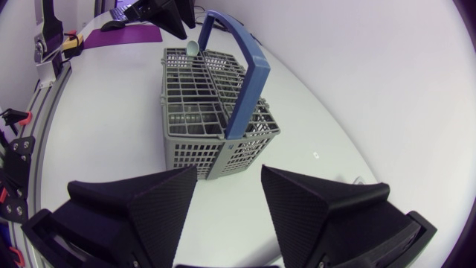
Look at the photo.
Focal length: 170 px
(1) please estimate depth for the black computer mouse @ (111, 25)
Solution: The depth is 51 cm.
